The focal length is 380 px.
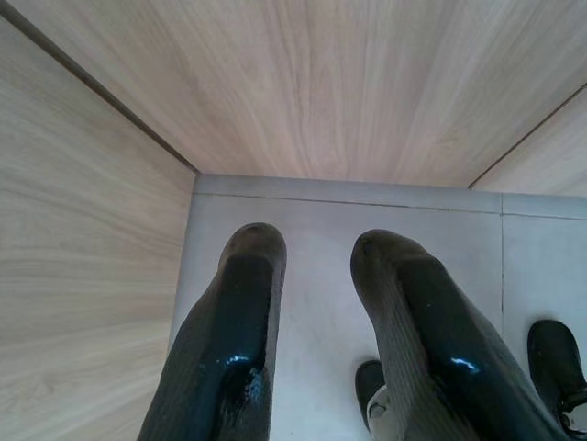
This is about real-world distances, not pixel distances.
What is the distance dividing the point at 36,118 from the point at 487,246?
66.1 centimetres

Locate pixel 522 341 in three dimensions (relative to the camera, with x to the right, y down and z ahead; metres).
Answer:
(0.381, 0.212, 0.608)

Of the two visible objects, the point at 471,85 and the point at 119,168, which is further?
the point at 119,168

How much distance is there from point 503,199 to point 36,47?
0.692 meters

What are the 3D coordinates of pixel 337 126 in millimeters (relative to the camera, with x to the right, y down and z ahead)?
(52, -104, 438)

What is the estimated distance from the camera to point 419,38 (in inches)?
10.81

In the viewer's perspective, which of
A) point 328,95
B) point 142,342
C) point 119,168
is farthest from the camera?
point 142,342

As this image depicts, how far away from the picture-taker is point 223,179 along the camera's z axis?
28.37 inches

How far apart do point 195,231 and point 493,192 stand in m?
0.550

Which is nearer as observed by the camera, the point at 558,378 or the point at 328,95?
the point at 328,95

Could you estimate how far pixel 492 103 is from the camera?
1.165ft

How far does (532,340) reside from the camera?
0.607 meters

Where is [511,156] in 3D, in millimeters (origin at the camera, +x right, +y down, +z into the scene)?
(285, -75, 481)

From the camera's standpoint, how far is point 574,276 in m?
0.609

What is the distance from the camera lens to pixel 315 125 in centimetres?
44.3

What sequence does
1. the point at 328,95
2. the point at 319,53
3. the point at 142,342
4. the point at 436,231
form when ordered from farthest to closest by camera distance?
the point at 436,231 → the point at 142,342 → the point at 328,95 → the point at 319,53

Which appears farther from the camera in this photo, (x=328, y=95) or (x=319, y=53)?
(x=328, y=95)

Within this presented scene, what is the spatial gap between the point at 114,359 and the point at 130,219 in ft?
0.595

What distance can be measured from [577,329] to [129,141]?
2.430 feet

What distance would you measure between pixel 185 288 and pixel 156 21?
19.39 inches

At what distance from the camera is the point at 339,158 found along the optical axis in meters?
0.545

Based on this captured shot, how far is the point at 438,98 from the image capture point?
1.172ft

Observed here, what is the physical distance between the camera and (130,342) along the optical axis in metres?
0.507
